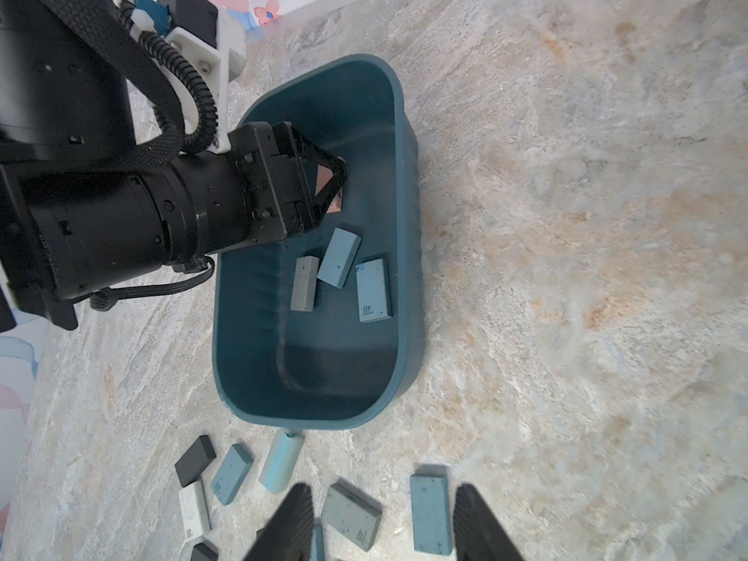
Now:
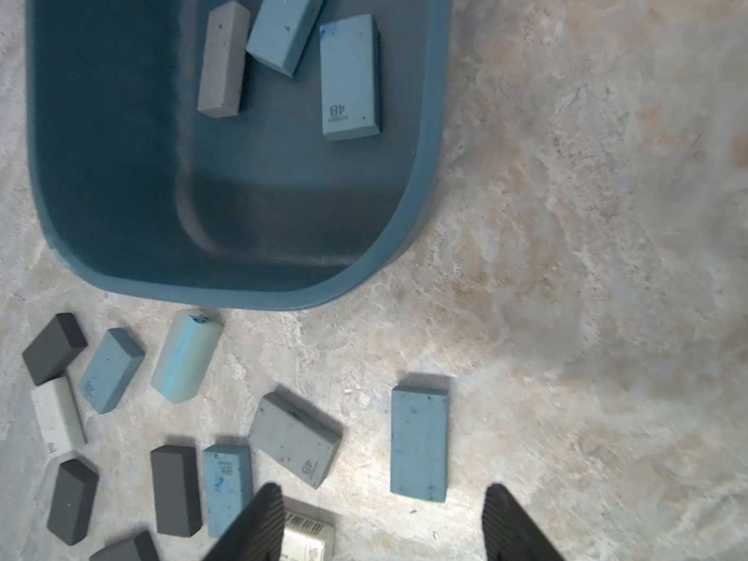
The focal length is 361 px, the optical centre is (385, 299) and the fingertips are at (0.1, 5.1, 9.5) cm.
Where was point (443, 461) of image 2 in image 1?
[446, 524]
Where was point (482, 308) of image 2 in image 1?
[460, 418]
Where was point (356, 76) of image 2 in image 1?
[376, 290]
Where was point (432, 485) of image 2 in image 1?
[440, 542]
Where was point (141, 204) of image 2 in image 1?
[259, 367]
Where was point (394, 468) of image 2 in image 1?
[415, 532]
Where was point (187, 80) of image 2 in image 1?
[284, 293]
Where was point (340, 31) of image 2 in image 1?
[366, 267]
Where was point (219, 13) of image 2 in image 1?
[302, 260]
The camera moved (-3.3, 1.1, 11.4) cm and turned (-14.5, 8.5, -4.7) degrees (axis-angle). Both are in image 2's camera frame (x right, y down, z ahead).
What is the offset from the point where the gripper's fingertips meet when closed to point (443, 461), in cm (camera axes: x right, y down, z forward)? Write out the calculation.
Match in image 1: (446, 524)
Lens distortion: small
With the camera's turn undone = (446, 524) rotated by (14.5, -8.5, 4.7) degrees = (375, 412)
Parallax in x = 375 - 443 = -68 px
Pixels from centre = 375 - 385 = -10 px
Depth = (focal length * move right - pixels from centre * move ahead) / parallax = (361 * (-3.3) - (-10) * 11.4) / (-68) = (-1191.3 - (-114)) / (-68) = -1077.3 / (-68) = 15.8 cm
Right of the camera: about 2.6 cm
Down from the camera: about 6.7 cm
From the fingertips = (right, down, depth) - fingertips = (2.6, 6.7, 15.8) - (0.1, 5.1, 9.5) = (2.5, 1.6, 6.3) cm
Between the fingers? no
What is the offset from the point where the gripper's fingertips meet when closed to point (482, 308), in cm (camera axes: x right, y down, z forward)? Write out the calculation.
Match in image 1: (460, 418)
Lens distortion: small
With the camera's turn undone = (460, 418) rotated by (14.5, -8.5, 4.7) degrees = (397, 325)
Parallax in x = 397 - 482 = -85 px
Pixels from centre = 397 - 385 = 12 px
Depth = (focal length * move right - pixels from centre * move ahead) / parallax = (361 * (-3.3) - 12 * 11.4) / (-85) = (-1191.3 - 136.8) / (-85) = -1328.1 / (-85) = 15.6 cm
Right of the camera = (x - centre x) * depth / focal length = (482 - 385) * 15.6 / 361 = 4.2 cm
Down from the camera = (y - centre y) * depth / focal length = (308 - 299) * 15.6 / 361 = 0.4 cm
From the fingertips = (right, down, depth) - fingertips = (4.2, 0.4, 15.6) - (0.1, 5.1, 9.5) = (4.1, -4.7, 6.1) cm
Between the fingers? no
